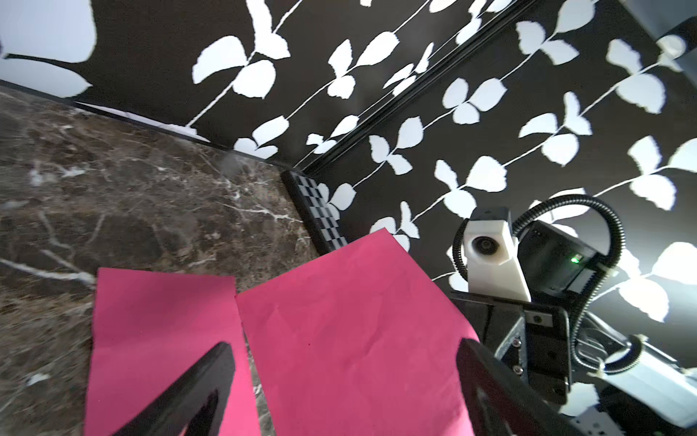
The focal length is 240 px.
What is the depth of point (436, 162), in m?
0.77
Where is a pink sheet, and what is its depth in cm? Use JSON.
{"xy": [354, 329], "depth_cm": 16.4}
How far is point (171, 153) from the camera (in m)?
0.37
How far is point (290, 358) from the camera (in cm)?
15.2
